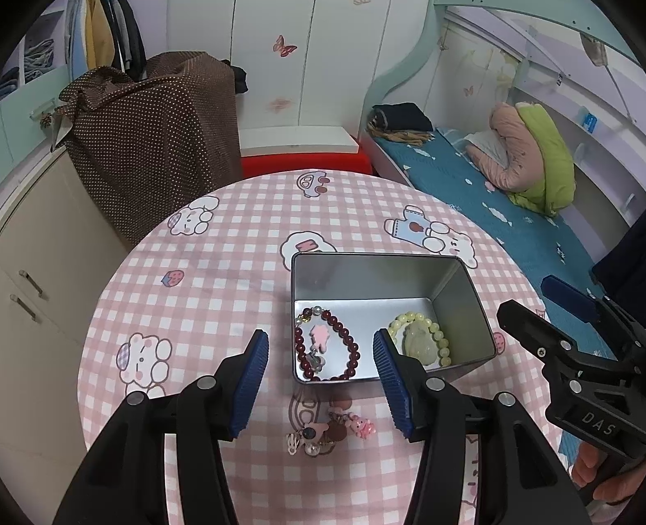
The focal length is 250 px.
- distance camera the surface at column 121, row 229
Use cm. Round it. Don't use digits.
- Seventy-six centimetres
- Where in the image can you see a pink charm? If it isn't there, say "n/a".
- column 320, row 337
